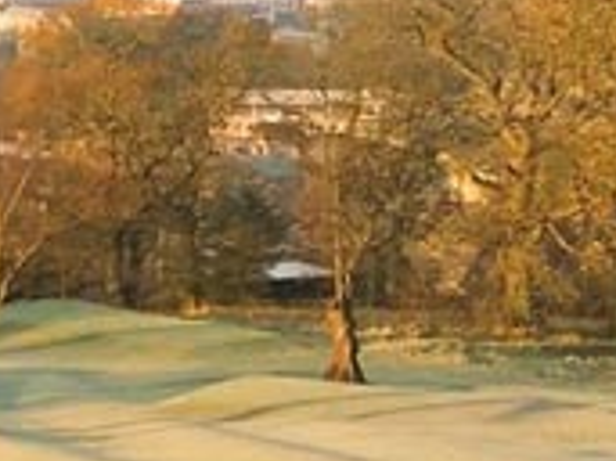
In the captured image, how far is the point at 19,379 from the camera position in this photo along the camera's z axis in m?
41.9

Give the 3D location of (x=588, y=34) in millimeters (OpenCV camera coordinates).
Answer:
(2748, -1938, 26684)

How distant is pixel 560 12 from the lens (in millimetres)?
29248

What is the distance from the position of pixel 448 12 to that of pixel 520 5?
4896mm

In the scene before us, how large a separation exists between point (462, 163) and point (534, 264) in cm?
239

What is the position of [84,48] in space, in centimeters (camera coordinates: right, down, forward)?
(-545, -446, 6515)

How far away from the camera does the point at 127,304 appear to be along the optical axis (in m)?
63.2

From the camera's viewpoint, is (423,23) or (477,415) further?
(423,23)

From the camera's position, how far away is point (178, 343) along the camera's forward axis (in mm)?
48952

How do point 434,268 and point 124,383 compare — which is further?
point 434,268

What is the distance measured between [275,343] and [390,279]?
500 inches

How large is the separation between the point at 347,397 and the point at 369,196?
940cm

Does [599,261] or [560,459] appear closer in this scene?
[560,459]

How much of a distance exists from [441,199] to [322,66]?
5.94 metres

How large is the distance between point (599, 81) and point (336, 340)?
1453 centimetres

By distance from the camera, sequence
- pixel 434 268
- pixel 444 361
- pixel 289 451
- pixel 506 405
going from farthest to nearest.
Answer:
pixel 434 268, pixel 444 361, pixel 506 405, pixel 289 451

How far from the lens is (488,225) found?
51.7 metres

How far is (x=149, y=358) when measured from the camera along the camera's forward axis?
4736cm

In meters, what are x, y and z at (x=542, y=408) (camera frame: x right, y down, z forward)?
(3.13, 2.40, 36.67)

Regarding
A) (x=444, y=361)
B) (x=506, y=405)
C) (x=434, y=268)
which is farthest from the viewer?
(x=434, y=268)

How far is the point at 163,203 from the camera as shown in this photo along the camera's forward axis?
61983 mm

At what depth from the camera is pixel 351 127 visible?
1905 inches

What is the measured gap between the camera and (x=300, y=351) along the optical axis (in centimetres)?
4900
